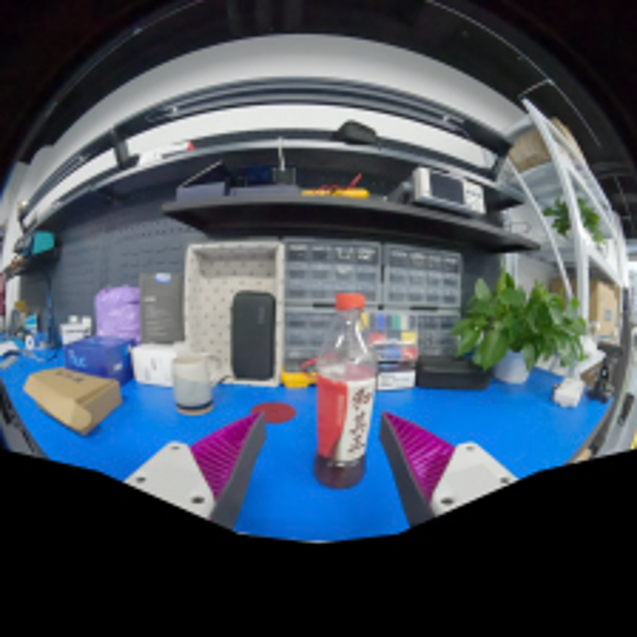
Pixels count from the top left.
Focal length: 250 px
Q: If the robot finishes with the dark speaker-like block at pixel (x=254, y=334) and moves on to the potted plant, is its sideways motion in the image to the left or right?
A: right
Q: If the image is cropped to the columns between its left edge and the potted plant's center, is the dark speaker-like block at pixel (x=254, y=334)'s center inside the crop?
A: yes
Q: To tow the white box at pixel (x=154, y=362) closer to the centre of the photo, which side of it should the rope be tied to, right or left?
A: right
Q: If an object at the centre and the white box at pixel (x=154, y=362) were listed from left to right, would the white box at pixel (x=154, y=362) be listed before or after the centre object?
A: before
